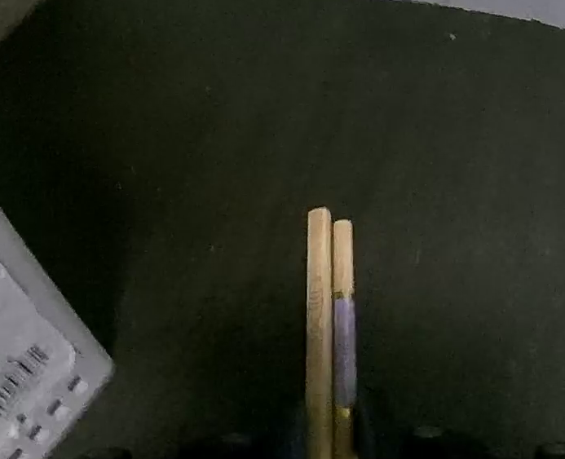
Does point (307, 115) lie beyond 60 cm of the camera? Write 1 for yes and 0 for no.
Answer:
0
